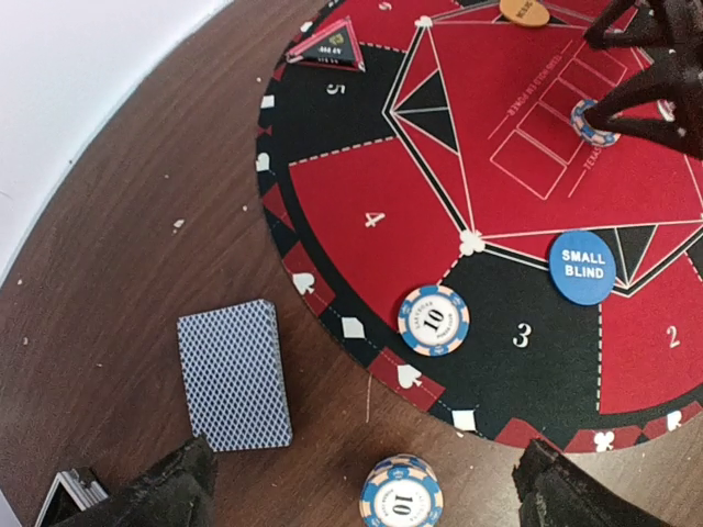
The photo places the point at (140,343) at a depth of 23.1 cm.
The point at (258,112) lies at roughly 26.6 cm from the camera.
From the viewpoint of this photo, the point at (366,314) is 21.5 cm away.
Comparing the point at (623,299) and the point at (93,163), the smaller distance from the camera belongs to the point at (623,299).
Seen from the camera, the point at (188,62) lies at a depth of 29.7 cm.
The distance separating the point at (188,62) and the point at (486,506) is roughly 44.0 cm.
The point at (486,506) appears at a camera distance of 18.1 cm.
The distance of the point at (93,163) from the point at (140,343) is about 19.2 cm.
